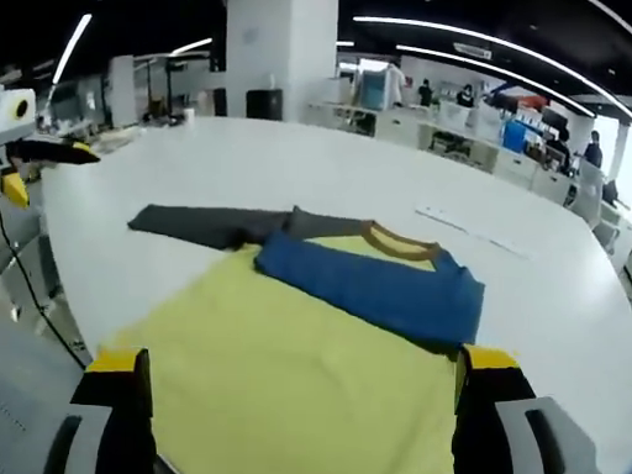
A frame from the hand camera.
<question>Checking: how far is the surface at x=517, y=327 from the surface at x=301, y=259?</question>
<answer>The distance is about 33.2 cm.</answer>
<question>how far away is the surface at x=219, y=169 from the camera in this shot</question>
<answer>Somewhere near 65.3 cm.</answer>
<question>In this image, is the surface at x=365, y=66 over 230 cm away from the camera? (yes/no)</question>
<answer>Yes</answer>
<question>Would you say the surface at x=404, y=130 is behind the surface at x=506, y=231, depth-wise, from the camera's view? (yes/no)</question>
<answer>Yes</answer>
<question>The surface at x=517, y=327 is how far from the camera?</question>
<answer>The surface at x=517, y=327 sits about 26.9 cm away.</answer>
